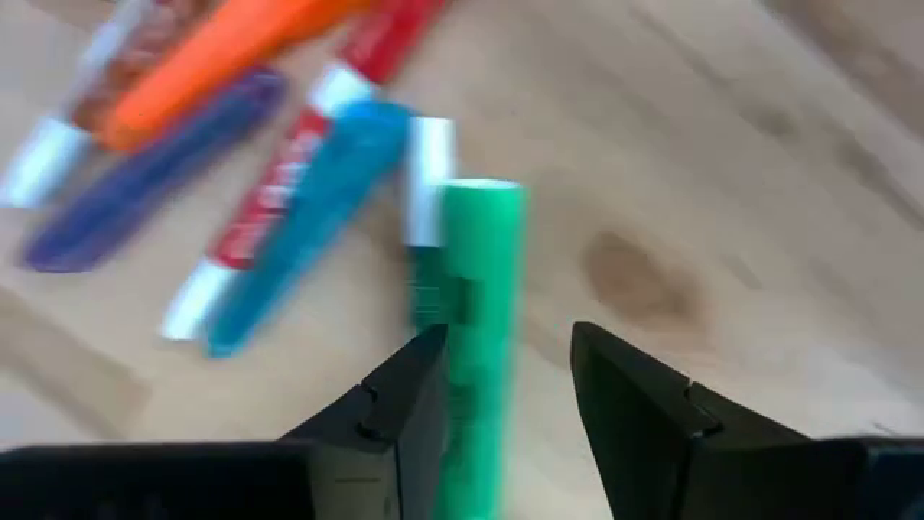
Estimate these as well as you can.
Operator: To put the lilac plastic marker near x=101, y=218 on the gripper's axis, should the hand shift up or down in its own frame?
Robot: up
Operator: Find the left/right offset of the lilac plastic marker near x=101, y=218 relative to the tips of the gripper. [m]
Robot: 0.108 meters left
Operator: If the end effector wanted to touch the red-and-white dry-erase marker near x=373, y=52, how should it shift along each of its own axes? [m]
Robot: 0.031 meters left, then 0.063 meters up, then 0.019 meters forward
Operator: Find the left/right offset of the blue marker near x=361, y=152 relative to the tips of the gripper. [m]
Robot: 0.035 meters left
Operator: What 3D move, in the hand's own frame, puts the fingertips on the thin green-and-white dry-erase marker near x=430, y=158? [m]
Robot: 0.019 meters left, then 0.039 meters up, then 0.019 meters forward
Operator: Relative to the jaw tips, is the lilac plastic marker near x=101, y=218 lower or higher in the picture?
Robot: higher
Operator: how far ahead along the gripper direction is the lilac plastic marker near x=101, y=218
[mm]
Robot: roughly 24 millimeters
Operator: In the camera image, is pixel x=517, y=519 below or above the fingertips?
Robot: below
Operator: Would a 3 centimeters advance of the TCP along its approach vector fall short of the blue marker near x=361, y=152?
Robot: no
